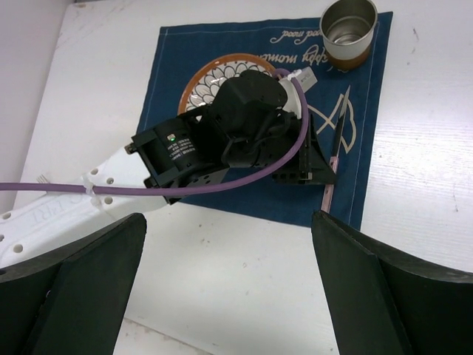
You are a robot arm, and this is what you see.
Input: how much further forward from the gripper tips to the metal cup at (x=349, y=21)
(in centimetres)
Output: It's 40.0 cm.
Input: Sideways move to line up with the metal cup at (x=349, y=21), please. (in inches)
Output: Probably 7.2 in right.
